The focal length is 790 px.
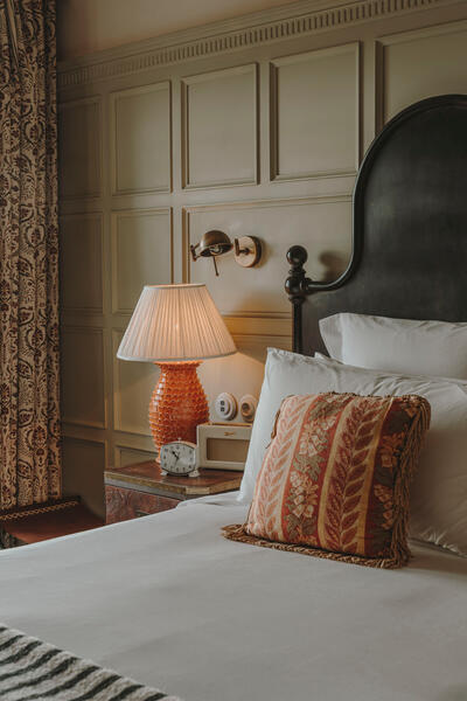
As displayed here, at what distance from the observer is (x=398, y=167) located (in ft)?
8.25

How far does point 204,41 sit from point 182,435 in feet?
5.01

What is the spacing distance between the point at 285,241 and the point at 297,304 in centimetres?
27

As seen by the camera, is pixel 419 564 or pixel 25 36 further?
pixel 25 36

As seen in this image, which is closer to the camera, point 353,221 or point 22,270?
point 353,221

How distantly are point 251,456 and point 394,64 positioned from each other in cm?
137

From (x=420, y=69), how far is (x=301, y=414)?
4.29ft

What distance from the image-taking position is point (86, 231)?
141 inches

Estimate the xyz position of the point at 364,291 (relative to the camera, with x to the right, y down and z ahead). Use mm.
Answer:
(433, -195, 2602)

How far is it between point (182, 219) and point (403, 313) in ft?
3.64

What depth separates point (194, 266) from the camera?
10.5ft

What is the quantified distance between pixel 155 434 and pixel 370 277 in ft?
3.19

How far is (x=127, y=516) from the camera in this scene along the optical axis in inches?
109

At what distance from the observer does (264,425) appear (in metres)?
2.18

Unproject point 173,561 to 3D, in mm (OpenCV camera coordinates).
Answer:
(-132, 462, 1729)

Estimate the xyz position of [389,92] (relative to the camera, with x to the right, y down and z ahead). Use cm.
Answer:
(51, -85, 260)

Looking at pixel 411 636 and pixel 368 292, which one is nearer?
pixel 411 636

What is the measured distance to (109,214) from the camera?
349 cm

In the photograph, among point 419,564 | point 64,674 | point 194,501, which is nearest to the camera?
point 64,674

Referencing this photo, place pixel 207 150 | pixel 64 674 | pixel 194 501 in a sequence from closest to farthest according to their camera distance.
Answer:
pixel 64 674, pixel 194 501, pixel 207 150

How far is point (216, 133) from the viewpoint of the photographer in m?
3.08

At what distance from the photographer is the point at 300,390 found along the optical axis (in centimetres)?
214

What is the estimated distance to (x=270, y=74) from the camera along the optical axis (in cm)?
289
